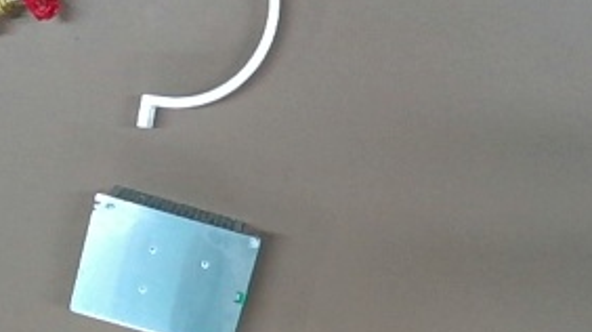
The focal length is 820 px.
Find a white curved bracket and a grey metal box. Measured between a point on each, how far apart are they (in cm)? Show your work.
White curved bracket: pixel (152, 101), depth ≈ 61.9 cm
Grey metal box: pixel (166, 267), depth ≈ 62.8 cm
Gap in the image plane ≈ 12.8 cm
Depth gap = 62.8 - 61.9 = 0.9 cm
Straight-line distance = sqrt(gap in the image plane^2 + depth gap^2) = sqrt(12.8^2 + 0.9^2) = 12.8 cm
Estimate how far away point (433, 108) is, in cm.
63.1
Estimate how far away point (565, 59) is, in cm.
62.0
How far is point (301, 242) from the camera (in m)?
0.654
